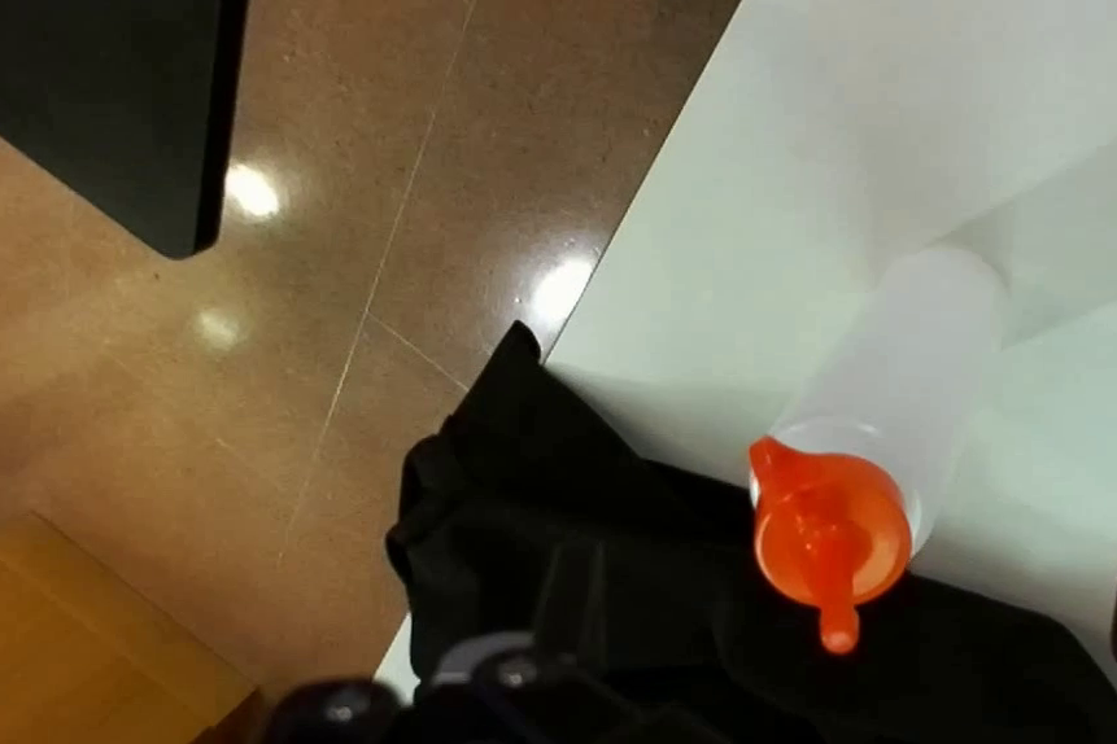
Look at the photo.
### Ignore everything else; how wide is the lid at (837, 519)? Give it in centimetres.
4.2 cm

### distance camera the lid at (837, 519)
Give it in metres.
0.250 m

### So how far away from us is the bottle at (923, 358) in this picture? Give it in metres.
0.305 m

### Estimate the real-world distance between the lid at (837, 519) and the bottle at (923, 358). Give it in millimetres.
82 mm

